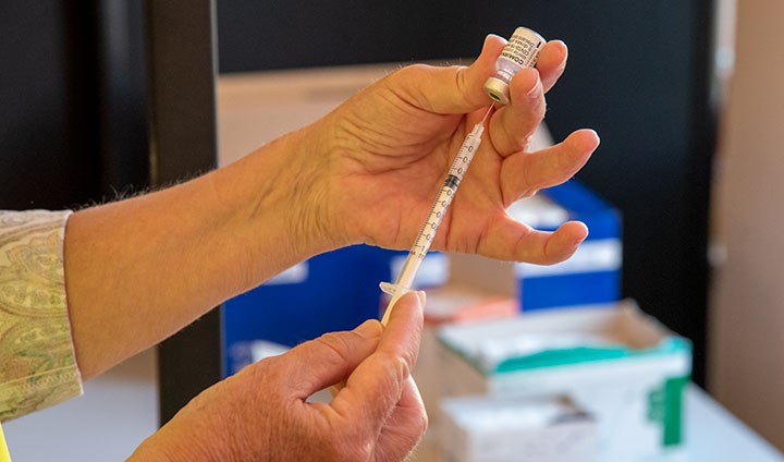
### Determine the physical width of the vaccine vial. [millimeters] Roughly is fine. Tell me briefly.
Around 15mm across.

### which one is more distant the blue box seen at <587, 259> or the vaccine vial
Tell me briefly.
I think the blue box.

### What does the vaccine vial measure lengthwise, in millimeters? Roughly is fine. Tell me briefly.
Best guess, 37mm.

